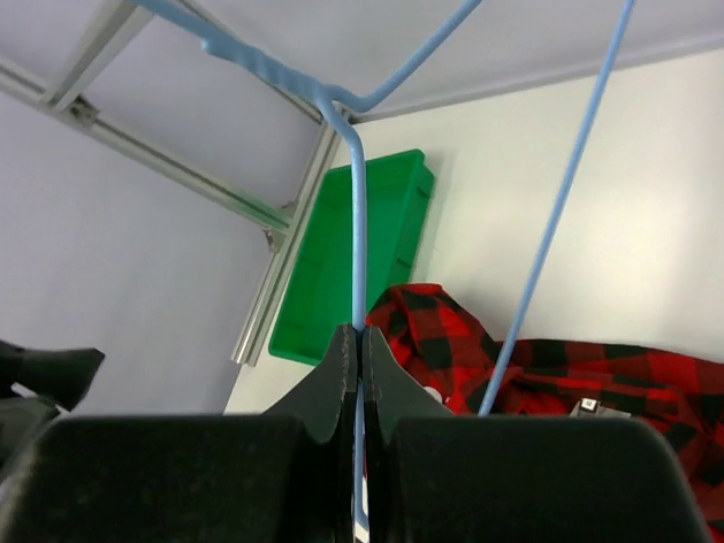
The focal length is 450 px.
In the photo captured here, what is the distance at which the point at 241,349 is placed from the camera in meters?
0.92

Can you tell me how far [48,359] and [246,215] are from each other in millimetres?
558

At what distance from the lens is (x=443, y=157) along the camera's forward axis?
772 mm

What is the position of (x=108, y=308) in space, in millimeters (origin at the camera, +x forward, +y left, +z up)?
(785, 442, -65)

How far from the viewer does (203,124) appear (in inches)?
34.39

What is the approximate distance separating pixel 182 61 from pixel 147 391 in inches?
24.65

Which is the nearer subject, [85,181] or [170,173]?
[85,181]

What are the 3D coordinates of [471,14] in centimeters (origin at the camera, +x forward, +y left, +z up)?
(63.4, -15.5, 36.4)

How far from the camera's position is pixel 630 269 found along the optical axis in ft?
1.63

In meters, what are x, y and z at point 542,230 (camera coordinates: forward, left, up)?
(0.588, -0.237, 0.054)

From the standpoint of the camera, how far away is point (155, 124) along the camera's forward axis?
2.657 ft

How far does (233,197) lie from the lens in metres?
0.87

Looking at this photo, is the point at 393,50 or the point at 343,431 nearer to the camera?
the point at 343,431

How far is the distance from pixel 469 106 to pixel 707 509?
2.113 ft

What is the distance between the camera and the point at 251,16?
0.81 metres

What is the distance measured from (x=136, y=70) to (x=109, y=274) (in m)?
0.36

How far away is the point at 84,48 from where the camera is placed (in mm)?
451

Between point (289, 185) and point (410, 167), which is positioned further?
point (289, 185)

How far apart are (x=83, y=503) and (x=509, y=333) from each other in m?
0.53

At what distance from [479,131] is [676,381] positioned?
0.48m

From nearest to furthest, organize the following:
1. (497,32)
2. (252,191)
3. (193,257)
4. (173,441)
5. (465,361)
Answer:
1. (173,441)
2. (465,361)
3. (497,32)
4. (193,257)
5. (252,191)

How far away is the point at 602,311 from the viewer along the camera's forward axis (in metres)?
0.50

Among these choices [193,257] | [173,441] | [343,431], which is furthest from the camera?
[193,257]
